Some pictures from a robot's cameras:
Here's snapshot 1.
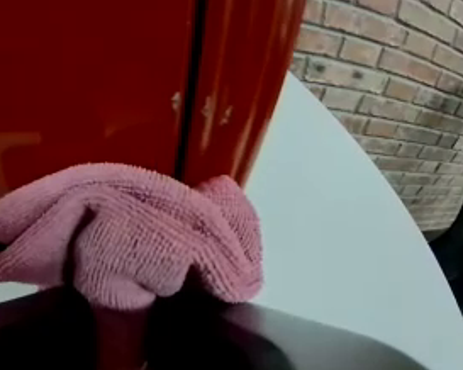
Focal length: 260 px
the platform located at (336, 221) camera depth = 8 in
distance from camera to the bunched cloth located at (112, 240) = 3 in
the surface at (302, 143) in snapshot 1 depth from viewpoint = 11 in
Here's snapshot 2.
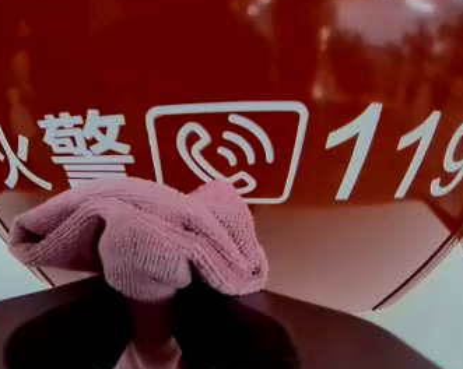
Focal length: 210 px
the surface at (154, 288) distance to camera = 3 in
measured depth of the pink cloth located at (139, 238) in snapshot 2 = 3 in
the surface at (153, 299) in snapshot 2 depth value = 3 in
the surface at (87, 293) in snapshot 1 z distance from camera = 3 in
